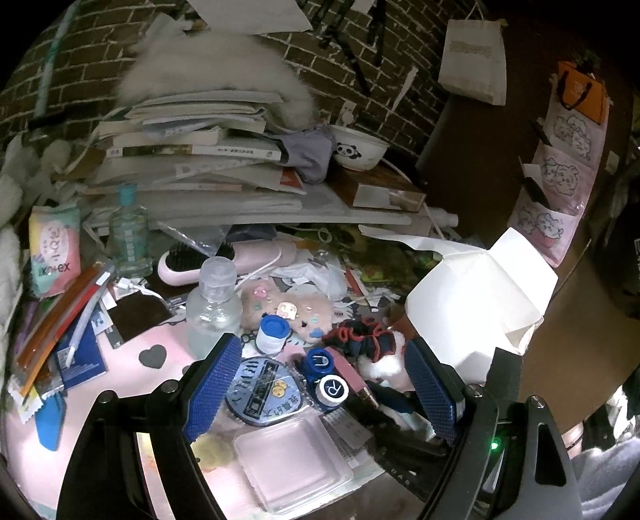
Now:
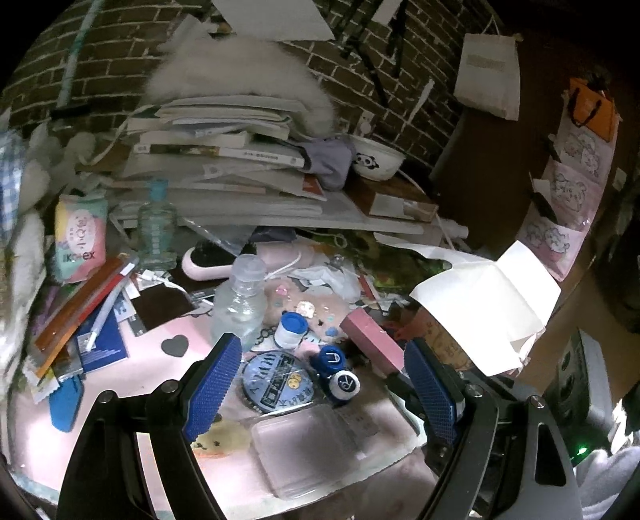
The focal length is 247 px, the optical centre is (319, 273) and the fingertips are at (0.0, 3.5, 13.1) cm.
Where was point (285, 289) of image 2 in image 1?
[264, 291]
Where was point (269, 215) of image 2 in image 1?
[246, 212]
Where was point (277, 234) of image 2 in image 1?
[256, 232]
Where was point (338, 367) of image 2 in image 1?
[326, 370]
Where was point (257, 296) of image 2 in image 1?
[230, 301]
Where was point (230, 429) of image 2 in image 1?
[212, 444]
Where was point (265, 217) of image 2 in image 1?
[241, 215]
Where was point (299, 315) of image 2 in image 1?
[280, 317]
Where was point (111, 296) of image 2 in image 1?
[87, 307]
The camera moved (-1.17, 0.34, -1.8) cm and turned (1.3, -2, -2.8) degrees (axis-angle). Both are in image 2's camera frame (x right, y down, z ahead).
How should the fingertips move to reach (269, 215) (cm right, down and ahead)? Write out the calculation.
Same point in image 1: (246, 212)
Lens distortion: too large to triangulate
Depth by eye ~ 32.0 cm
Right of the camera ~ -6.8 cm
Down from the camera ~ -7.8 cm
From the fingertips = (right, down, depth) - fingertips = (-6.8, -7.8, 32.0) - (0.0, 3.5, 13.1) = (-6.8, -11.3, 18.9) cm
Between the fingers? no
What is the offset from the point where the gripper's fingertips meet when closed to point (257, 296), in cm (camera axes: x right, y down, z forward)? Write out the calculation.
Same point in image 1: (230, 301)
Lens distortion: too large to triangulate
Depth by eye ~ 20.1 cm
Right of the camera ~ -5.2 cm
Down from the camera ~ 2.0 cm
From the fingertips = (right, down, depth) - fingertips = (-5.2, 2.0, 20.1) - (0.0, 3.5, 13.1) = (-5.2, -1.5, 7.0) cm
Between the fingers? no
